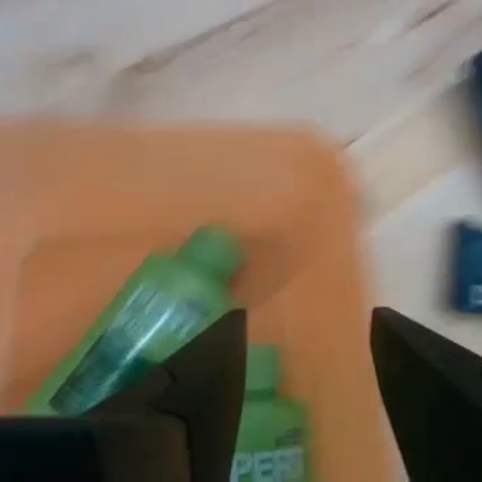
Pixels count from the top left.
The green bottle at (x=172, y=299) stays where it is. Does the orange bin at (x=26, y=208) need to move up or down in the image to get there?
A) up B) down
B

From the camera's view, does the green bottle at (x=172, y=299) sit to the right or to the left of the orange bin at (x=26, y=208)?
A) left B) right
B

